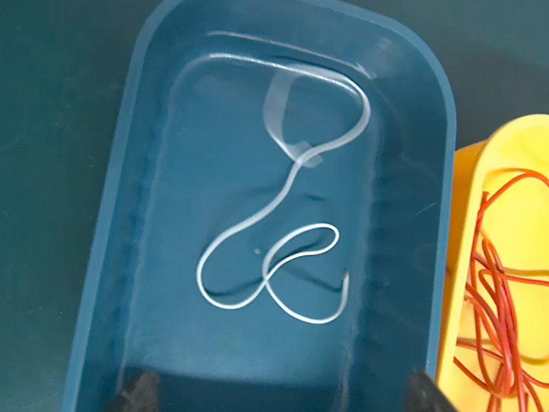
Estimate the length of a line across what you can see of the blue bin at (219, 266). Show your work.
Physical span ≈ 16.3 cm
Endpoints: (94, 242), (439, 309)
Span in the image = √((439 − 94)² + (309 − 242)²) = 351 px
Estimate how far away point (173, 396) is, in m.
0.230
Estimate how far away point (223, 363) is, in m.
0.238
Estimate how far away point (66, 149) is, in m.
0.232
